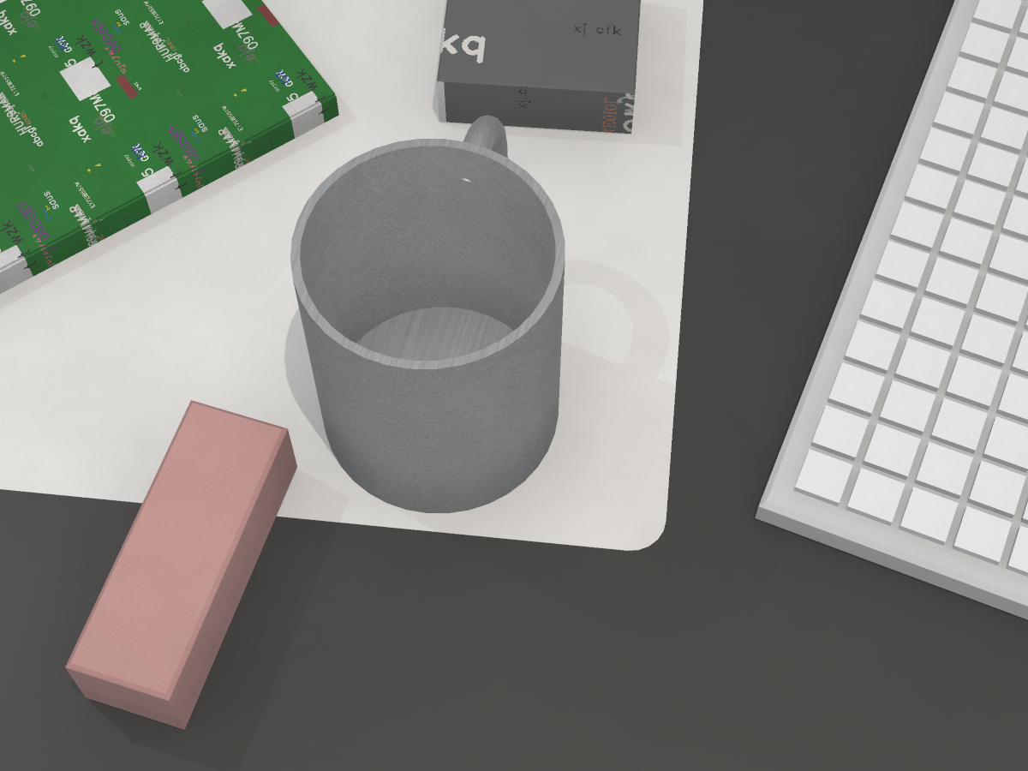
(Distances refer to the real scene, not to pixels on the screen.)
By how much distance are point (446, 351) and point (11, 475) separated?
0.536 feet

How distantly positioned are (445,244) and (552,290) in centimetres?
8.8

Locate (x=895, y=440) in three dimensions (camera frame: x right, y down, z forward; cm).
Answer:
(13.5, 1.9, 61.6)

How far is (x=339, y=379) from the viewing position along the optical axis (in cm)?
55.8

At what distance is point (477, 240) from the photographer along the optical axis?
61.3 centimetres

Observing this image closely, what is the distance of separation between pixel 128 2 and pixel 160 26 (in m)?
0.019

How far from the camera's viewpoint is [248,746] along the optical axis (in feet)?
1.906

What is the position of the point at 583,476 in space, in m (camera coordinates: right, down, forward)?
(0.025, 0.033, 0.628)

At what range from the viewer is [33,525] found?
62.0 cm

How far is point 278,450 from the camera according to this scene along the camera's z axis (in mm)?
599

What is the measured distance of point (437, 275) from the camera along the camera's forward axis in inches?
25.12

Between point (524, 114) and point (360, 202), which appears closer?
point (360, 202)

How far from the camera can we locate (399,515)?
0.621 metres

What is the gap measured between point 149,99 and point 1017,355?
348 millimetres

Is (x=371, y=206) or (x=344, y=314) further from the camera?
(x=344, y=314)

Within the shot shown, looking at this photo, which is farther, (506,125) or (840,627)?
(506,125)

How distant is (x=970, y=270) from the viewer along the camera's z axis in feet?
2.132

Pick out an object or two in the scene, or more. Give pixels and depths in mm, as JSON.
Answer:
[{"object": "mug", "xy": [433, 293], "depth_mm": 649}]
